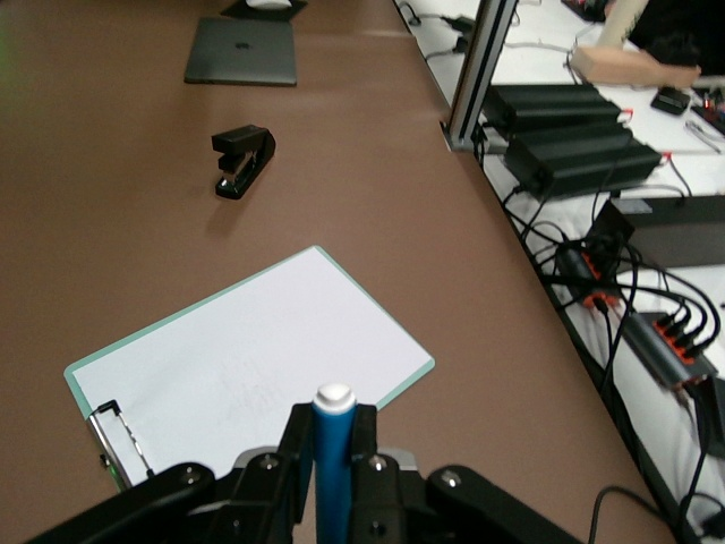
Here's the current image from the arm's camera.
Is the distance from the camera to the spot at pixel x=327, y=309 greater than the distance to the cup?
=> Not in frame
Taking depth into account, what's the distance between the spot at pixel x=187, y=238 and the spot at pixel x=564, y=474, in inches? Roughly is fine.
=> 20
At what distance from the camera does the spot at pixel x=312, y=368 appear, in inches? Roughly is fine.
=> 18
